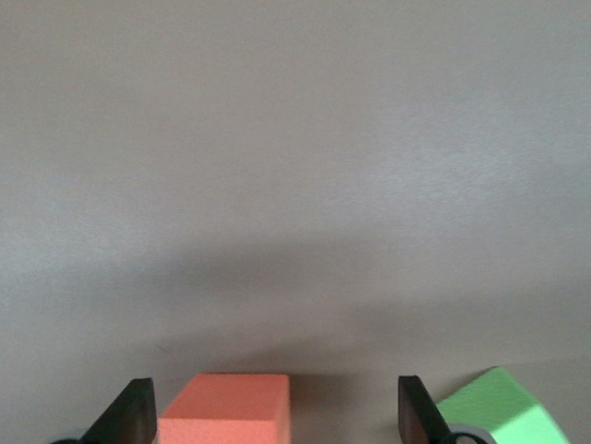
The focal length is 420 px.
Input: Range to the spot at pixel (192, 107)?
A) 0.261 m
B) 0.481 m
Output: A
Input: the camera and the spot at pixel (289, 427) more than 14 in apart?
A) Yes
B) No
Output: B
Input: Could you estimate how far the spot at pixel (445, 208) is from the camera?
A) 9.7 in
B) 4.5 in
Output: A
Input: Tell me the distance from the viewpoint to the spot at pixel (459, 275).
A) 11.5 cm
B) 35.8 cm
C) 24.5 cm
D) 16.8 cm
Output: C
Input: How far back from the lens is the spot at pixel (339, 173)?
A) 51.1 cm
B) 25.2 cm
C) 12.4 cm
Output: B
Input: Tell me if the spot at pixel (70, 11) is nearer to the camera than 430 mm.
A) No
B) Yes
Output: B
